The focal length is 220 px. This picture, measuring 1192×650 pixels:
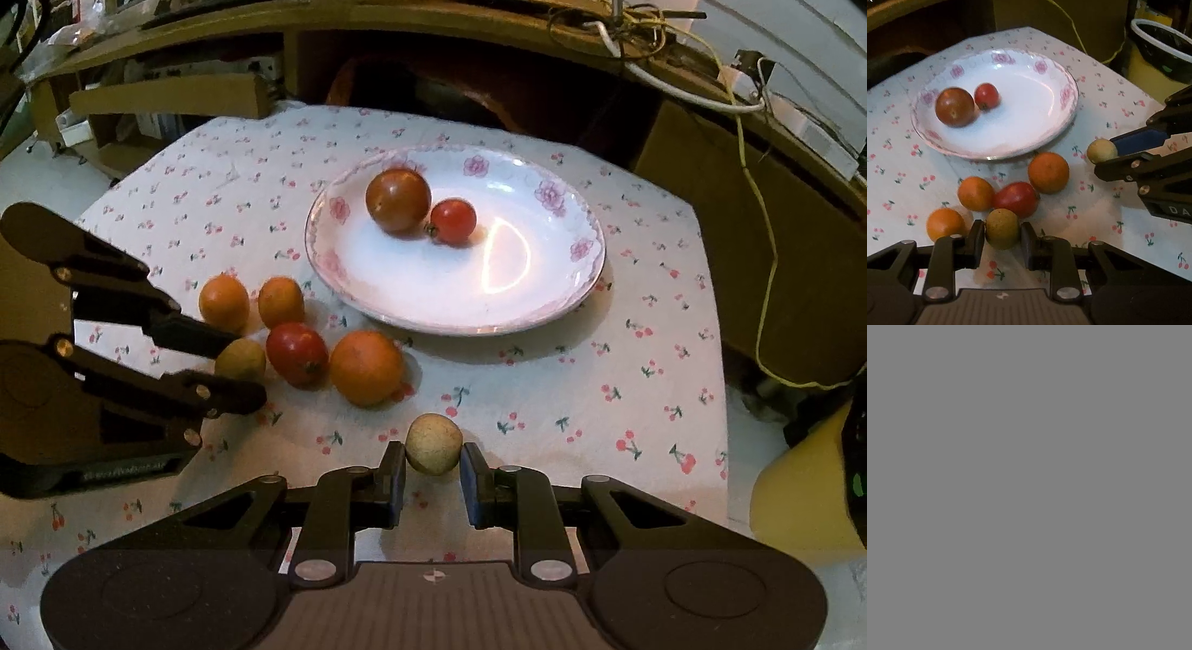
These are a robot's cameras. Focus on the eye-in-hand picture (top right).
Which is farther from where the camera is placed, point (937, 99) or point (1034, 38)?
point (1034, 38)

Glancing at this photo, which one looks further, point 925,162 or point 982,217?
point 925,162

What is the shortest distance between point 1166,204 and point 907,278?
0.416ft

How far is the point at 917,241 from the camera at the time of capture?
0.167 m

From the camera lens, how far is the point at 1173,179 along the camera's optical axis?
0.103m

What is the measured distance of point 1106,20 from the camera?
1.629ft

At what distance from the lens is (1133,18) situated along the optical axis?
554mm

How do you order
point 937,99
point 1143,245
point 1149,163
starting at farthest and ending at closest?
point 937,99
point 1143,245
point 1149,163

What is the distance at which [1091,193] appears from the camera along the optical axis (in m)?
0.195

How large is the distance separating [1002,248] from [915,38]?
15.90 inches

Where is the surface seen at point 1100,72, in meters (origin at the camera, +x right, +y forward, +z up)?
(0.109, 0.304, 0.134)

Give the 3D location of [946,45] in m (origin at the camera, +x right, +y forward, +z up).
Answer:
(-0.160, 0.384, 0.241)

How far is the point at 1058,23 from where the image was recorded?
430 mm

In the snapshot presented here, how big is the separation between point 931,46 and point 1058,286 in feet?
1.450

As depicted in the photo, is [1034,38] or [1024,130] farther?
[1034,38]

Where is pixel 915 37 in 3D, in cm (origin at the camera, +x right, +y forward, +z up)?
(-20.8, 33.9, 24.6)

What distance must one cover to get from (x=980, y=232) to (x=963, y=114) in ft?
0.437

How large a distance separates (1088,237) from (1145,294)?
0.399 ft

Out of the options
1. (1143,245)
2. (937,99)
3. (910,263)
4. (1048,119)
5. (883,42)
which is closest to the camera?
(910,263)

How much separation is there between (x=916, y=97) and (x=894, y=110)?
68 millimetres

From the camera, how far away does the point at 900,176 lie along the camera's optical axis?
0.668ft

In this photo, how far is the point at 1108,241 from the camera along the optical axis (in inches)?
6.69

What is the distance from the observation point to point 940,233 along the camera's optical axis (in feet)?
0.488
